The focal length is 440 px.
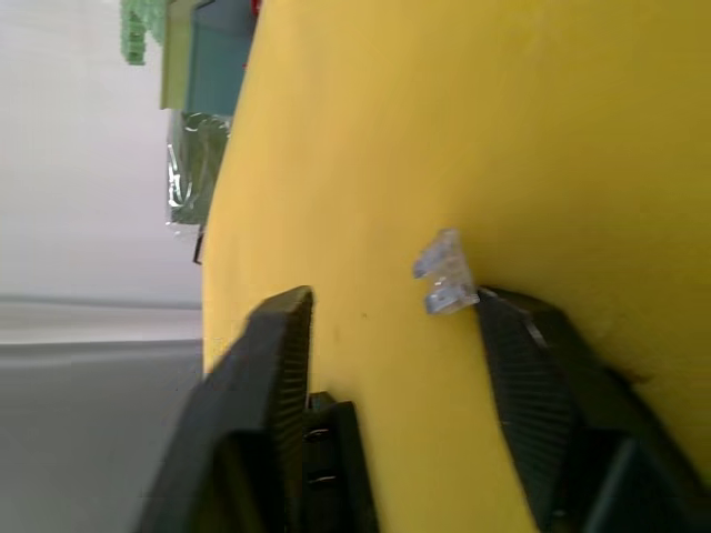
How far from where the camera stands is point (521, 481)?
7.4 centimetres

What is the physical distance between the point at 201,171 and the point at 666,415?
1.979 feet

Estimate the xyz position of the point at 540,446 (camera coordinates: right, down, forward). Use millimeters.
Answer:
(29, 29, 68)

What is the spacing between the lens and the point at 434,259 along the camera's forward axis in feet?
0.331

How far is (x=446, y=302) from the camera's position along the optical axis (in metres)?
0.093

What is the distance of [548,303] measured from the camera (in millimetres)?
76

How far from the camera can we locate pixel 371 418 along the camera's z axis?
0.450 ft

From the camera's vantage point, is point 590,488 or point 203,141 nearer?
point 590,488

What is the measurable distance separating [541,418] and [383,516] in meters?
0.081

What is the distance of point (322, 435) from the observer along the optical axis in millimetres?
147

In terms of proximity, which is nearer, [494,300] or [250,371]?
[250,371]

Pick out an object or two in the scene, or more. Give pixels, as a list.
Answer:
- pale clear fuse (444, 274)

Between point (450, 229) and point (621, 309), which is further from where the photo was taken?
point (450, 229)

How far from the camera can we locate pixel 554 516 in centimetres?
6.5

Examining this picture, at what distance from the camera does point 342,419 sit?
0.145m

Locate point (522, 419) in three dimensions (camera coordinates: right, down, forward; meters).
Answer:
(0.028, 0.026, 0.072)

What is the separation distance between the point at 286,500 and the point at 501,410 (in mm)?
41

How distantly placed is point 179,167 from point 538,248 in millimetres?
589
